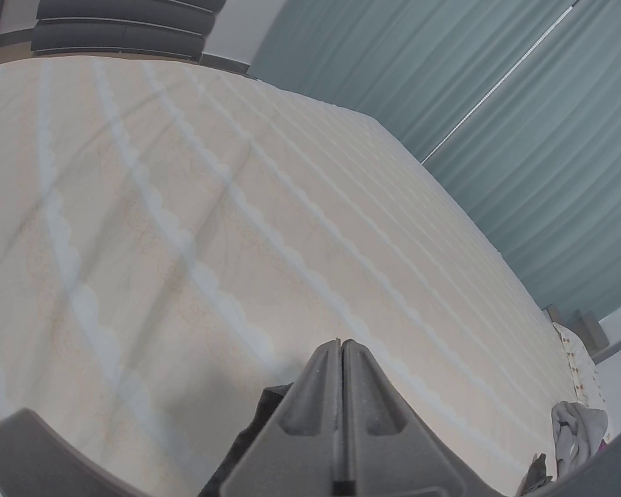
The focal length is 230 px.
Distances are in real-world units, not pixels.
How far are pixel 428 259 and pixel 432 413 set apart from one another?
24.5cm

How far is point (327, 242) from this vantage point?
24.2 centimetres

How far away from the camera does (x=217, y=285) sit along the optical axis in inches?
6.11

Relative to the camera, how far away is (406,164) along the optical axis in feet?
2.415

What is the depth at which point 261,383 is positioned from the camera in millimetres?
132

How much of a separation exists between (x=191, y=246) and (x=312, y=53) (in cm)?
175.8

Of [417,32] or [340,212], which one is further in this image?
[417,32]

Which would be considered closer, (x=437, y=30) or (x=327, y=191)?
(x=327, y=191)

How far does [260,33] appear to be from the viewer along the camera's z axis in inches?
54.58

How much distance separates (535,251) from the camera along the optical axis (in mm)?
953

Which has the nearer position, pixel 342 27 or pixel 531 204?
pixel 531 204

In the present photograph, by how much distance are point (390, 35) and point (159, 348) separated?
165.0cm

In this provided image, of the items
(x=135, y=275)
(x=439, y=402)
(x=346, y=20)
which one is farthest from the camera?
(x=346, y=20)

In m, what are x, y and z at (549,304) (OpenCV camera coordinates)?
(1.521, 0.408, 0.981)

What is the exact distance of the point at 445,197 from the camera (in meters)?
0.796

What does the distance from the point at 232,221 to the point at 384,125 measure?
135.3 centimetres

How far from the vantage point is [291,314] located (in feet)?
0.564

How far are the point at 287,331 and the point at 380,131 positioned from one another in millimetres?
933

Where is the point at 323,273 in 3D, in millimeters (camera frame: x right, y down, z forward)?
(12, 23, 214)

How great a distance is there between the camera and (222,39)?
4.258ft

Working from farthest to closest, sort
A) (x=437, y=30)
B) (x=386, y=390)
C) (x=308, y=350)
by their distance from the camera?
(x=437, y=30)
(x=308, y=350)
(x=386, y=390)

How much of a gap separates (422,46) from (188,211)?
4.915 ft

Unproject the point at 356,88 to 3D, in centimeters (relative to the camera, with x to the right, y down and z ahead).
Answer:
(26.6, -100.6, 122.1)
